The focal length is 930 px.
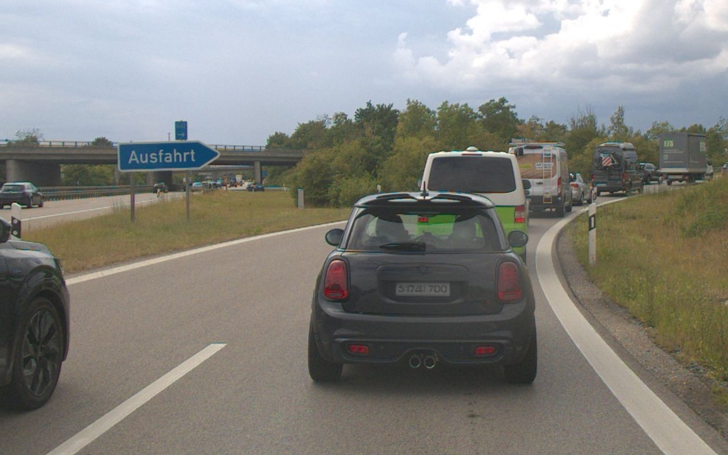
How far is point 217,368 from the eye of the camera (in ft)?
25.4

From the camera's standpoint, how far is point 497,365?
737 centimetres

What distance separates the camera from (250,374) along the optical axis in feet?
24.4

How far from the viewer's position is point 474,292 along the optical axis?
667 cm

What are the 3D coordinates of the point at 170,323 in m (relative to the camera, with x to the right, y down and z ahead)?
(-2.06, 0.97, 10.11)

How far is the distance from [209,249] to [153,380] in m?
12.2

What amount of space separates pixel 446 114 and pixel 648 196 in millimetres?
30764

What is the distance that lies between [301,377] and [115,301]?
5302 mm

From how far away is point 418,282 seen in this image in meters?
6.71

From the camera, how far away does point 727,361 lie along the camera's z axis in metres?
7.87

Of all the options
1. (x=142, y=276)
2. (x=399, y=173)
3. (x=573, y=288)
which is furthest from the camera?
(x=399, y=173)

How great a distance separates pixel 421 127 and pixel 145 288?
216 ft

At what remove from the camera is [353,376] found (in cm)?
674

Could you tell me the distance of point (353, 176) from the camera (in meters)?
61.3

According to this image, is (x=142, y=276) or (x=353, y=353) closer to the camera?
(x=353, y=353)

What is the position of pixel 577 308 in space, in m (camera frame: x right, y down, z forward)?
(2.55, 0.93, 11.03)

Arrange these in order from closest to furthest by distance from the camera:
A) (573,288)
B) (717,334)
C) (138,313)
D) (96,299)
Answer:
(717,334) < (138,313) < (96,299) < (573,288)

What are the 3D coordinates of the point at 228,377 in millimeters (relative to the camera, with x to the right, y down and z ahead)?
(-1042, 1105, 7311)

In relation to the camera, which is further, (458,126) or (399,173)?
(458,126)

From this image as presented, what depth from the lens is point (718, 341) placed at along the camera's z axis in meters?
8.17

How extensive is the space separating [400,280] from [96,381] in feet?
8.11

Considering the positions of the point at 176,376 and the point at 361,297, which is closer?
the point at 361,297

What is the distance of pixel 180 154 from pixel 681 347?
26.1 metres
